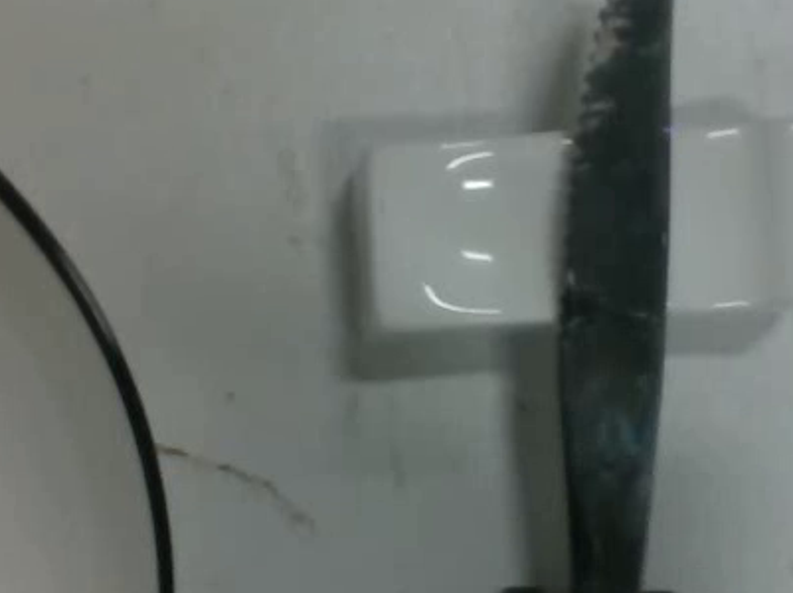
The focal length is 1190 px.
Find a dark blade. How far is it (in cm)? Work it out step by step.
Position in the image: (617, 364)
Endpoints: (558, 286), (667, 290)
Apparent size = √((667 - 558)² + (290 - 286)²) = 109 px
Real size ≈ 1.7 cm
Depth = focal length × real size / apparent size = 1190 × 1.7 / 109 = 18.6 cm
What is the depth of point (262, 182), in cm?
20.2
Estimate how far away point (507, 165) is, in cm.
18.6
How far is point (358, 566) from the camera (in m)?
0.204
